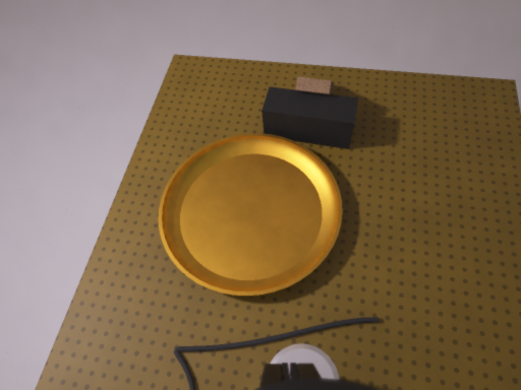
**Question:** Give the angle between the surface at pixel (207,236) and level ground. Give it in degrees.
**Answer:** 0°

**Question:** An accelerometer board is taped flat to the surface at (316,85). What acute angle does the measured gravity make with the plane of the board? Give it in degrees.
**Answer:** 45°

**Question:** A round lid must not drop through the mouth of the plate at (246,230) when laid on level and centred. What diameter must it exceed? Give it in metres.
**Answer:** 0.213 m

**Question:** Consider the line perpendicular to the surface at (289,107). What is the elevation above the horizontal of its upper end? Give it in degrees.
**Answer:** 90°

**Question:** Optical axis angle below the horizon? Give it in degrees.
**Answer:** 59°

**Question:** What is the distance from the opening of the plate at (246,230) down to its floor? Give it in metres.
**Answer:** 0.016 m

